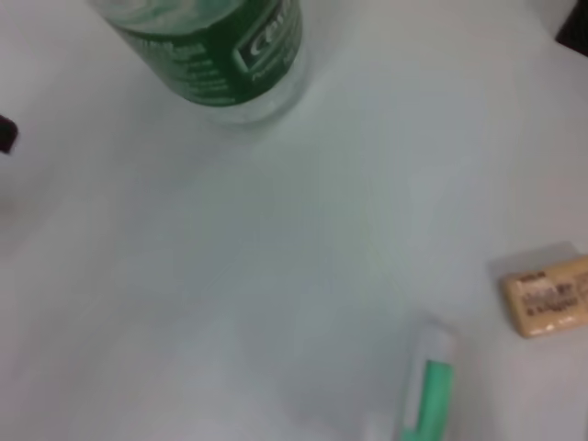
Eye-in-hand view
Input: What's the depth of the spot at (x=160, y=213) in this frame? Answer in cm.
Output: About 22.9 cm.
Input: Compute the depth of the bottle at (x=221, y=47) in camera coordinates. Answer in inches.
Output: About 6.4 in.
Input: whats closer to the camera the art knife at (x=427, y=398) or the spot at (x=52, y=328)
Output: The art knife at (x=427, y=398).
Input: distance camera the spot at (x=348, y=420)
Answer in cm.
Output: About 20.5 cm.
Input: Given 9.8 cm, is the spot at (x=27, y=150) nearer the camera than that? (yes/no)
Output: No.
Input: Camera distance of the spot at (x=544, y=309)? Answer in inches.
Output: About 7.6 in.
